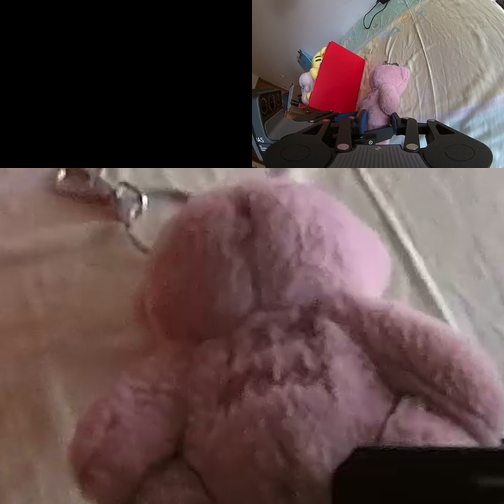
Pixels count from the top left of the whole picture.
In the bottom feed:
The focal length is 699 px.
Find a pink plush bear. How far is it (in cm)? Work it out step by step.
Location: (269, 363)
Endpoints: (74, 476), (502, 425)
Size in the image = sqrt((502 - 74)^2 + (476 - 425)^2) = 431 px
Physical size ≈ 9.2 cm
Distance from the camera = focal length * physical size / size in the image = 699 * 9.2 / 431 = 14.9 cm
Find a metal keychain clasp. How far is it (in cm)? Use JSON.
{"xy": [91, 185], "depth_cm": 23.4}
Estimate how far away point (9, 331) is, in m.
0.206
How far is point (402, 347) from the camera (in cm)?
14.8
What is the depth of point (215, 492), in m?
0.134
